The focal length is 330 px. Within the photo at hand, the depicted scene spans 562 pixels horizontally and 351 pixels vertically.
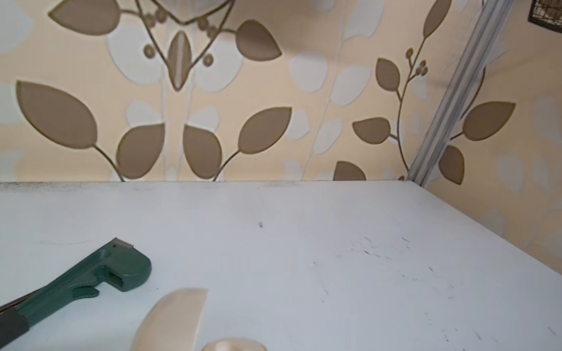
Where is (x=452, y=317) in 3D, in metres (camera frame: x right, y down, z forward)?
(0.200, 0.160, 0.403)

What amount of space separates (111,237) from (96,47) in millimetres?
246

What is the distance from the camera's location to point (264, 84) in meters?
0.580

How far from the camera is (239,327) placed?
30.0cm

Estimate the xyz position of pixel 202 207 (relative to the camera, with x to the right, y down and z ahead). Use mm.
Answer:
(-120, 47, 481)

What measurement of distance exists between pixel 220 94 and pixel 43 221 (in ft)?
1.040

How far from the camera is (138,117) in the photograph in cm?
49.6

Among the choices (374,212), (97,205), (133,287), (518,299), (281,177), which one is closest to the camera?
(133,287)

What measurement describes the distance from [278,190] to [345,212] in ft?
0.397

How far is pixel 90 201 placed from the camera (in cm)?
42.0

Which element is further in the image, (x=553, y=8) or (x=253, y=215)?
(x=553, y=8)

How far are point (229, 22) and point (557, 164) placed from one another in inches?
24.04

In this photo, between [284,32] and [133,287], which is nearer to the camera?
[133,287]

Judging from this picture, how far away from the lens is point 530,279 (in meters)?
0.537

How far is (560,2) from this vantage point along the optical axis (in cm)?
64.2

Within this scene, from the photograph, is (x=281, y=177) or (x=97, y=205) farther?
(x=281, y=177)

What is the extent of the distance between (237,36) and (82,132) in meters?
0.271

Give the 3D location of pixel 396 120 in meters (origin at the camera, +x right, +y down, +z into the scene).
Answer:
(0.240, -0.103, 0.765)

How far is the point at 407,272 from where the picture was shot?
46.5 centimetres

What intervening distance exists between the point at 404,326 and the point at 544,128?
1.671 feet

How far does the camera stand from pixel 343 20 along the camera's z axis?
60.6 centimetres

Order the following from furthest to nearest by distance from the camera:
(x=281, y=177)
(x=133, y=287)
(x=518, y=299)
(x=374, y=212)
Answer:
(x=281, y=177), (x=374, y=212), (x=518, y=299), (x=133, y=287)

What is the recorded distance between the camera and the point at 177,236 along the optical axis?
15.77 inches
